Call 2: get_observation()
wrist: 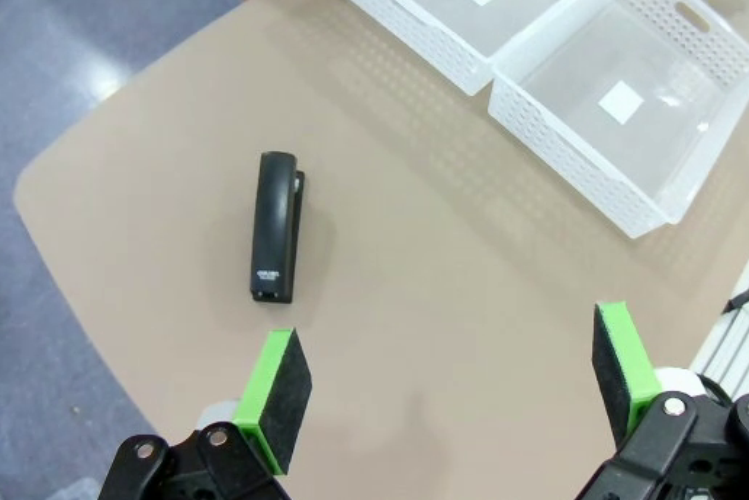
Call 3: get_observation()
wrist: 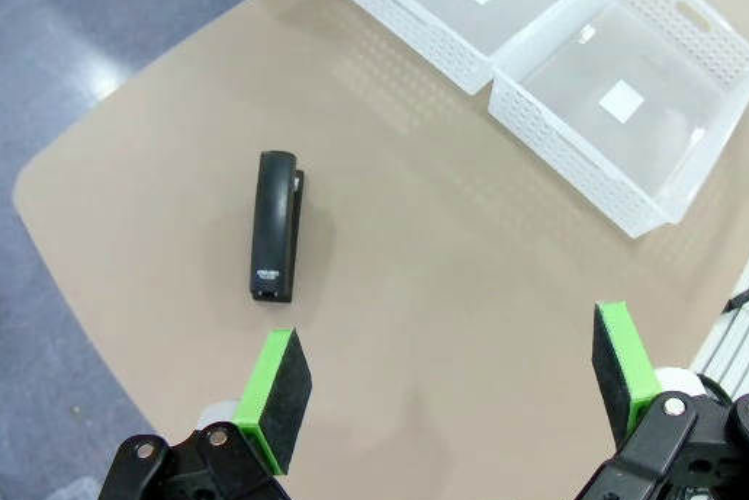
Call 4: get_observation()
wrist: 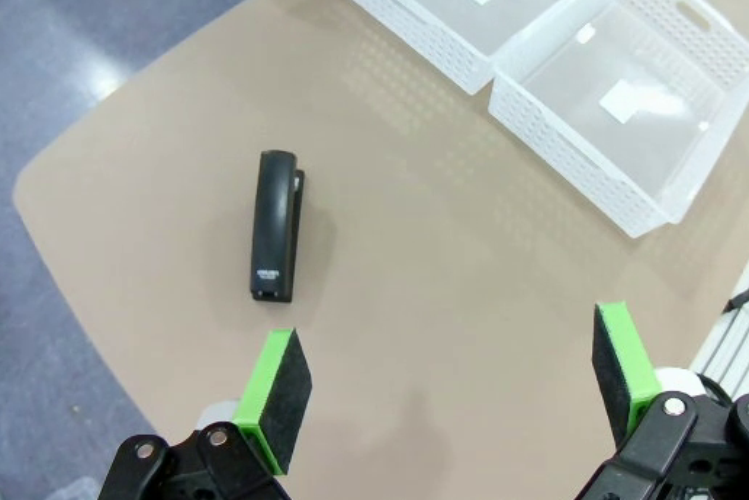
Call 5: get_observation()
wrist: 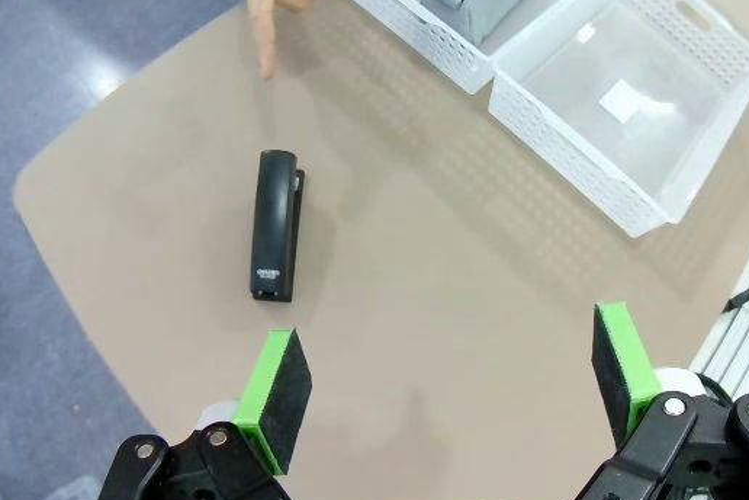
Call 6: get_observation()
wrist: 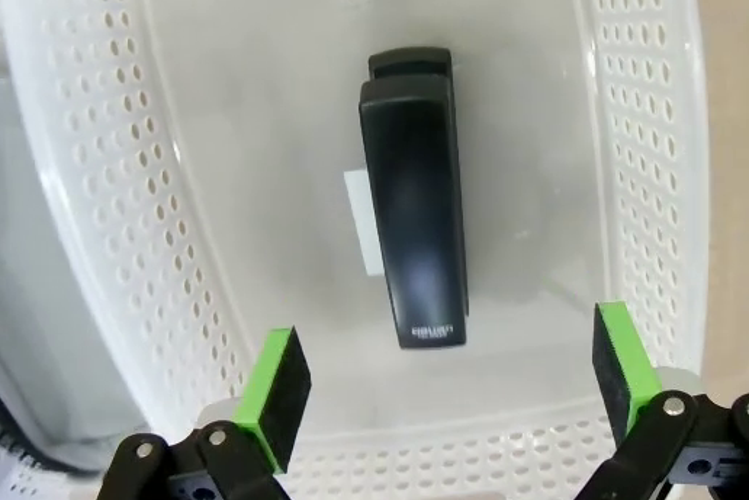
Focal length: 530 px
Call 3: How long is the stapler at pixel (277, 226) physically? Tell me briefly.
I make the stapler at pixel (277, 226) about 4.7in.
